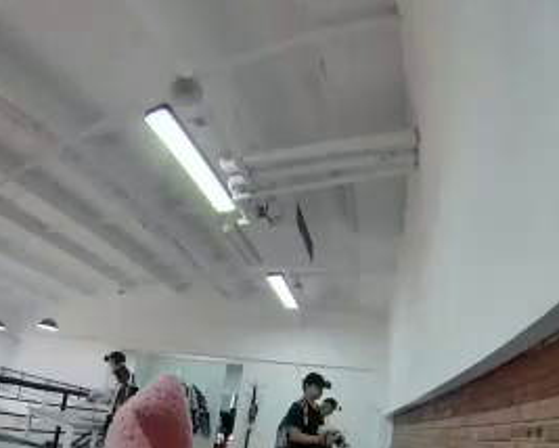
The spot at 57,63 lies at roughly 81.8 inches from the camera.
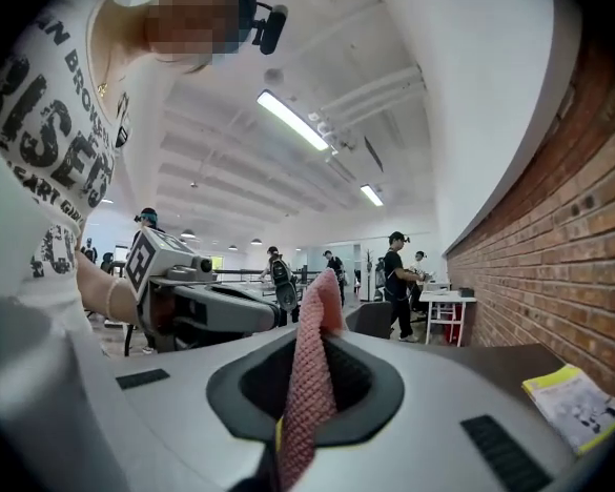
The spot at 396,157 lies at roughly 106.3 inches from the camera.
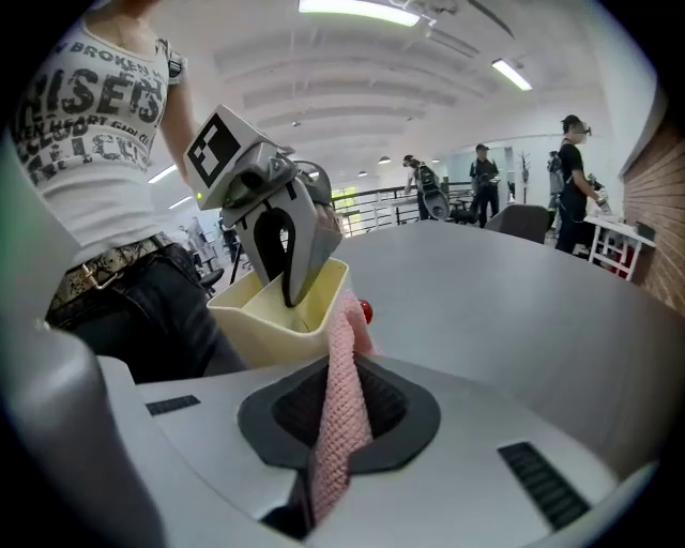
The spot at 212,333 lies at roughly 9.1 inches from the camera.
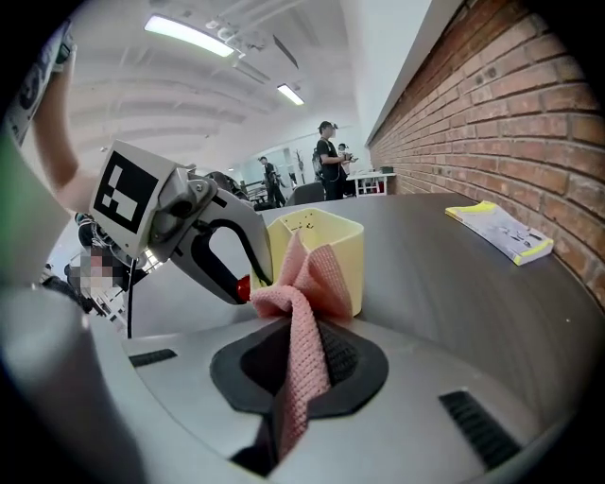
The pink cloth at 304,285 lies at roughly 4.3 inches from the camera.
